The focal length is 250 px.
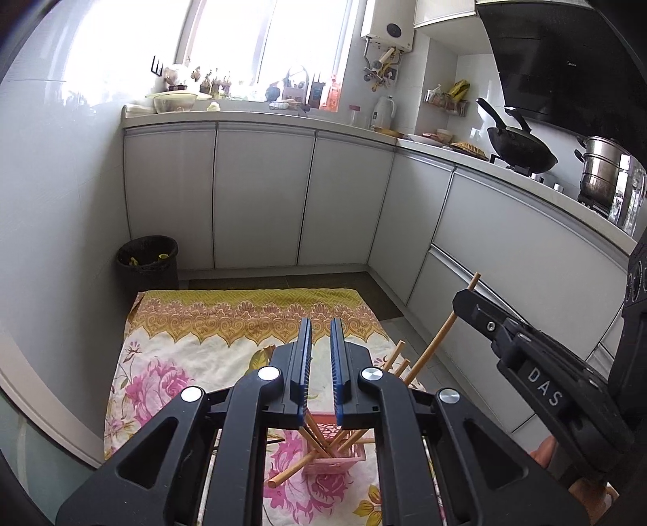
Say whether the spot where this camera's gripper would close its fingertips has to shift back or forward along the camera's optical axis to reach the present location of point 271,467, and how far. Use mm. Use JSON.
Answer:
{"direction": "forward", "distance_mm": 147}

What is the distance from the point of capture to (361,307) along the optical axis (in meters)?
0.664

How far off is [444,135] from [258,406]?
5.490 ft

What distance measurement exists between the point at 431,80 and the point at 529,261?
1281mm

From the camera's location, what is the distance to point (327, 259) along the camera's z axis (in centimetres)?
129.2

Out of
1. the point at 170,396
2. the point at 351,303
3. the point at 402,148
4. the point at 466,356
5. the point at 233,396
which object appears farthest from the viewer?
the point at 402,148

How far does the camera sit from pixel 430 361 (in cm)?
91.8

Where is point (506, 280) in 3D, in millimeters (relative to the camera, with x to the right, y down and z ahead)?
(557, 49, 612)

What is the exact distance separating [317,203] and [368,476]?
3.366ft

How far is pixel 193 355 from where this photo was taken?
42.3 cm

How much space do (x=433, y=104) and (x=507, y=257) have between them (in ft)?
3.729

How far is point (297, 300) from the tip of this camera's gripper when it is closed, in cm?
51.3

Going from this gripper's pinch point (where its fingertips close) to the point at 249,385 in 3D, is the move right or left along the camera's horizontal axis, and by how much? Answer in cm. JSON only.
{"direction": "left", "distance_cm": 2.3}

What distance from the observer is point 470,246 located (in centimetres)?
74.2

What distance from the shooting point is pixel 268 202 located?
3.345 ft

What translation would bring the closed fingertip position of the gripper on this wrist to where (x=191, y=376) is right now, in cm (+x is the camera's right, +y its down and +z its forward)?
(-24.5, 17.2, 25.3)

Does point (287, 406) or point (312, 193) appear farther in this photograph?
point (312, 193)

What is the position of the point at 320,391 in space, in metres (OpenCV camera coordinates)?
(-0.005, 0.237, 0.423)

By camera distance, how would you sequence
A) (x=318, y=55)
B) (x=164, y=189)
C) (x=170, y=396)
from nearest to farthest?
(x=170, y=396)
(x=164, y=189)
(x=318, y=55)

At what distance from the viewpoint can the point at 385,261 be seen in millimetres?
1229

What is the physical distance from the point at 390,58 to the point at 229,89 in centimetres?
105.9

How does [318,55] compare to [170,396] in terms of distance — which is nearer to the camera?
[170,396]

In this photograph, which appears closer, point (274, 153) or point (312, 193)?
point (274, 153)

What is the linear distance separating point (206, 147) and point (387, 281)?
1022 mm

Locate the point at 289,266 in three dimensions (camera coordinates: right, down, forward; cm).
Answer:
(-17.0, 0.9, 122.9)

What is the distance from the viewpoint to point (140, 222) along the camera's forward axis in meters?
0.840

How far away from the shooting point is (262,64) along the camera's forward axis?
1.173 metres
